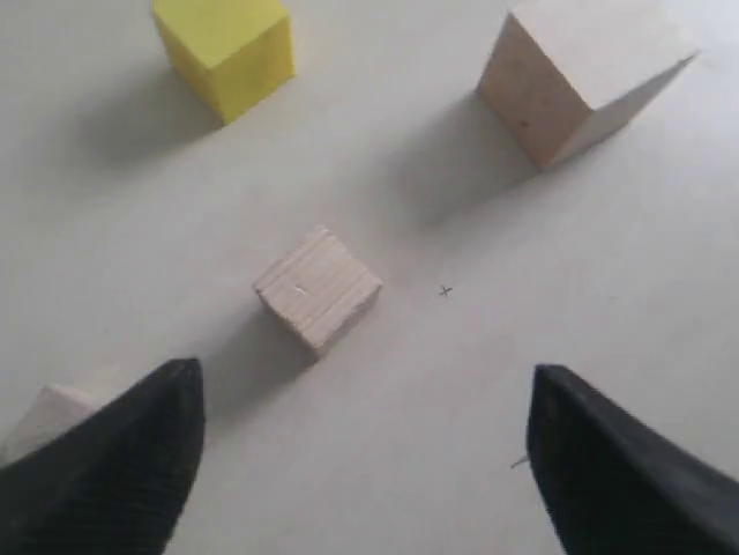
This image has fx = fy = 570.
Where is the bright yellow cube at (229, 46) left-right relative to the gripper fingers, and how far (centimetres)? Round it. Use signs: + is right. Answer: -8
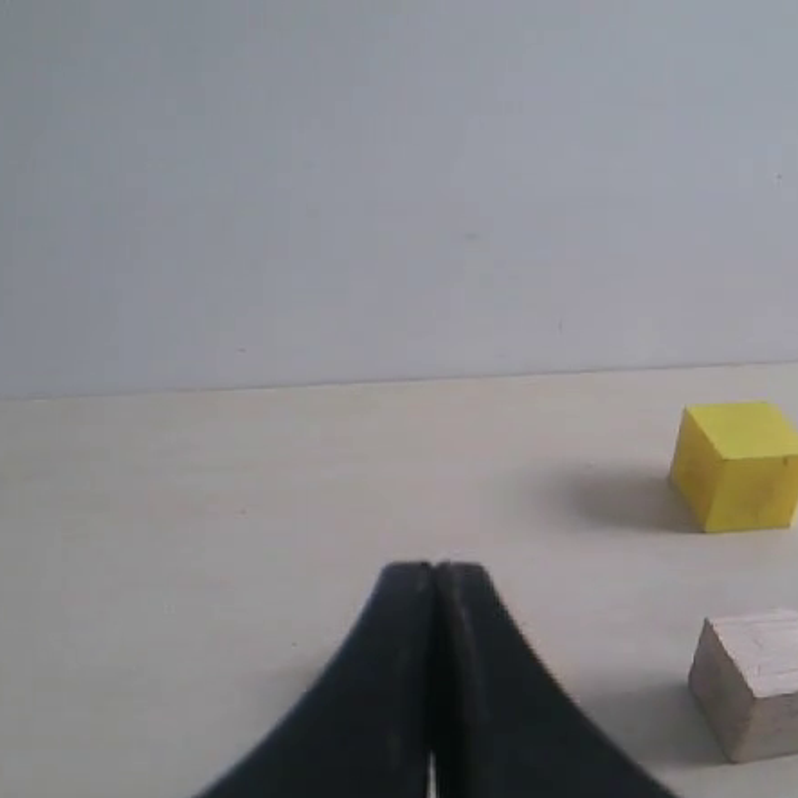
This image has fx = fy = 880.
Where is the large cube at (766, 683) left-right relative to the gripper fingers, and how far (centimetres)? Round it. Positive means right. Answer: +15
